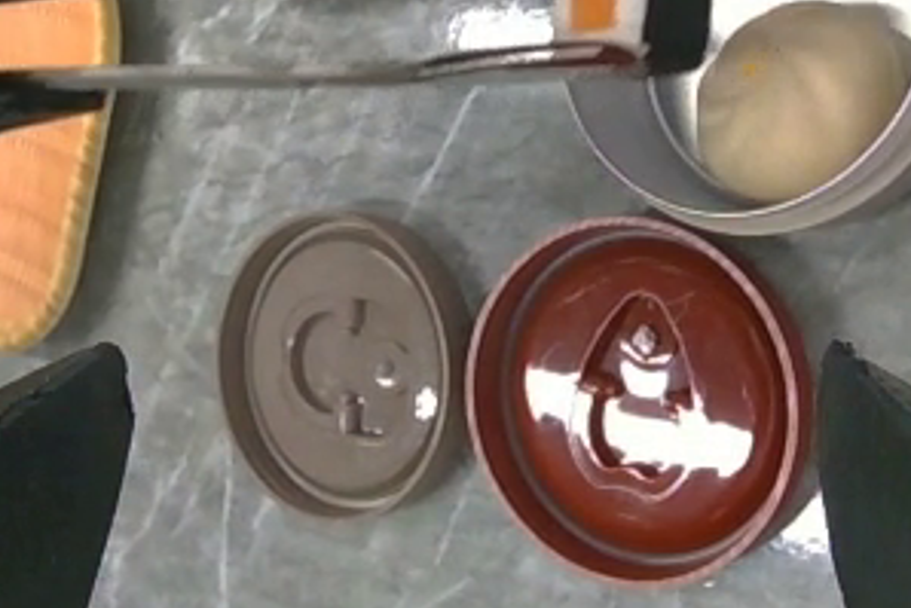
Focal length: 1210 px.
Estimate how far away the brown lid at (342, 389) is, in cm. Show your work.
Real span: about 11.5 cm
Opposite edges: (342, 215), (342, 514)
Apparent span = 514 - 215 = 299 px
Depth = focal length * real span / apparent span = 1210 * 11.5 / 299 = 46.5 cm
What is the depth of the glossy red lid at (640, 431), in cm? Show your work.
Real span: about 11.5 cm
Opposite edges: (640, 221), (640, 582)
Apparent span = 582 - 221 = 361 px
Depth = focal length * real span / apparent span = 1210 * 11.5 / 361 = 38.5 cm
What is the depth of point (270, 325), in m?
0.48
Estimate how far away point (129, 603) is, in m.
0.54
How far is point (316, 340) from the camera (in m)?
0.47
